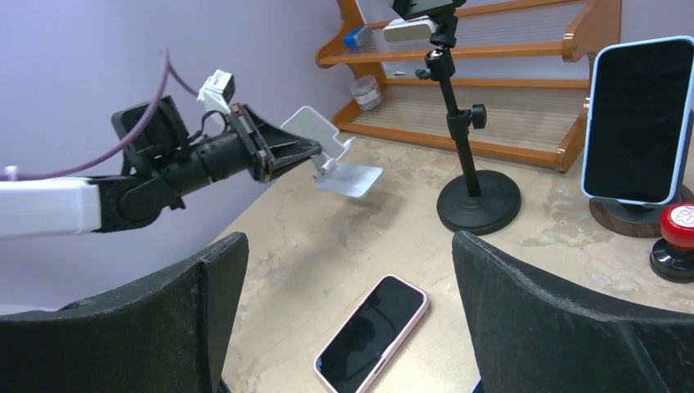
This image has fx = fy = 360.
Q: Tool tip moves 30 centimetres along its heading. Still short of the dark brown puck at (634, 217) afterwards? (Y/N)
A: N
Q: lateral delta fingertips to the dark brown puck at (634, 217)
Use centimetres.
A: right by 30.4 centimetres
